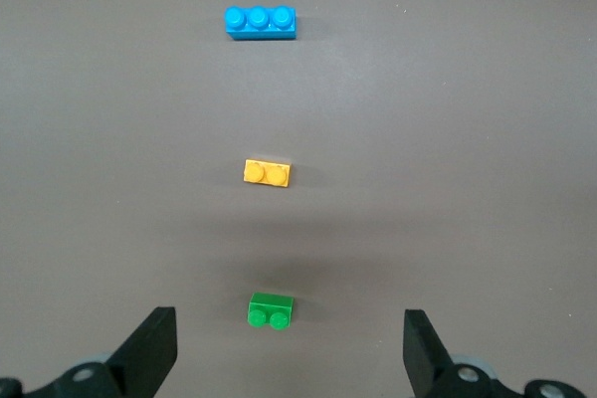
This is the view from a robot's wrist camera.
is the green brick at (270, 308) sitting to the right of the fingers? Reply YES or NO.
NO

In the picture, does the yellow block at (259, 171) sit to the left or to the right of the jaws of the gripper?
Left

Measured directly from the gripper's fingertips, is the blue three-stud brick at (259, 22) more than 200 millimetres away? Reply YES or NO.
YES

